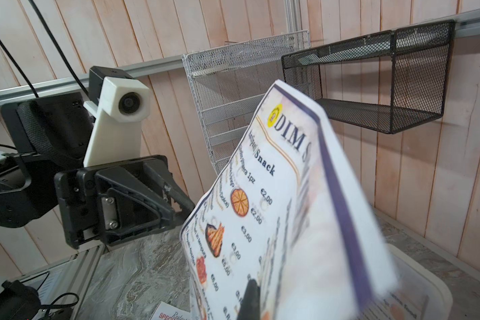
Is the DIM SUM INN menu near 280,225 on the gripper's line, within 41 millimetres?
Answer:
Yes
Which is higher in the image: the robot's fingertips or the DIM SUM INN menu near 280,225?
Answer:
The DIM SUM INN menu near 280,225
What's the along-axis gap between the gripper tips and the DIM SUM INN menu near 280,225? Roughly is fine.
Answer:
2 centimetres
